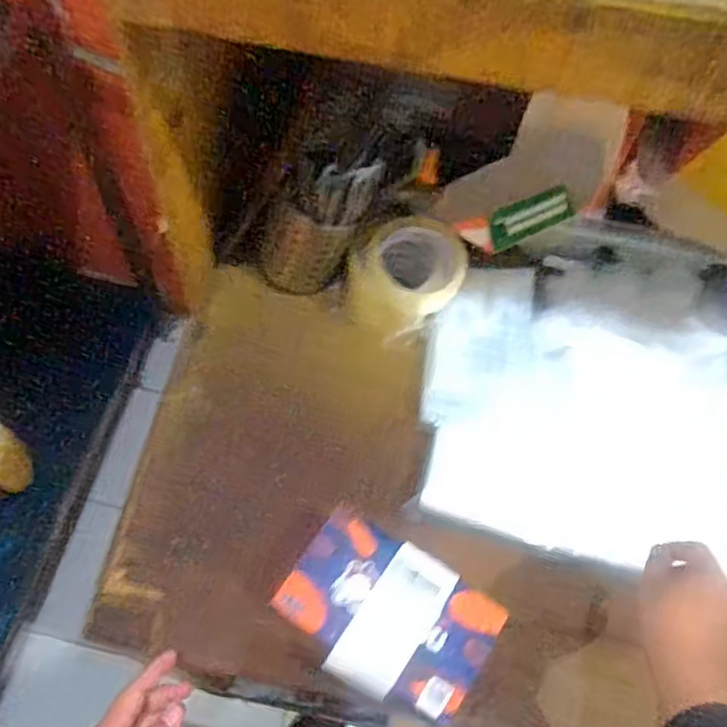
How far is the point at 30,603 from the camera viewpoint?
120.3 cm

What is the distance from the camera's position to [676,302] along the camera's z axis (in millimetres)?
751

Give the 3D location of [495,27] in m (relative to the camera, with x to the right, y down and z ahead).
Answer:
(0.075, -0.191, 0.427)

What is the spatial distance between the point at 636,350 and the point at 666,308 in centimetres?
6.6

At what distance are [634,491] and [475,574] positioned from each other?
0.177 metres

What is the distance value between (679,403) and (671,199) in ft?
0.651

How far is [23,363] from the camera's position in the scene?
1.211 meters

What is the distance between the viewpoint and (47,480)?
4.054 feet

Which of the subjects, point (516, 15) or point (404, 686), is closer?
point (516, 15)

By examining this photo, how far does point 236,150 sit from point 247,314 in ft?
0.542

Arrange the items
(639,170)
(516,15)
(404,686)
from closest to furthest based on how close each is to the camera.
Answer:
(516,15) < (404,686) < (639,170)

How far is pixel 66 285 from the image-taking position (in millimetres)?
1263

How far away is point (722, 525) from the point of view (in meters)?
0.646

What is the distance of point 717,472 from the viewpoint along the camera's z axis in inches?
26.35

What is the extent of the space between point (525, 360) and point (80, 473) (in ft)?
3.130

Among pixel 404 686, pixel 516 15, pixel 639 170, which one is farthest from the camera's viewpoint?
pixel 639 170

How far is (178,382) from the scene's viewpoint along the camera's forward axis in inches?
27.44

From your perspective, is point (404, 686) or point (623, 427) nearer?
point (404, 686)

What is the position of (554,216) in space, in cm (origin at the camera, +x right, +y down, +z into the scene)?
(18.5, -13.7, 69.1)

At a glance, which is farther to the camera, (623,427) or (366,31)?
(623,427)

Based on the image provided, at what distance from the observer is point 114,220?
1.293 m

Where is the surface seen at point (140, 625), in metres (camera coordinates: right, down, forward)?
(-0.204, 0.240, 0.572)

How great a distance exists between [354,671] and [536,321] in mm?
416
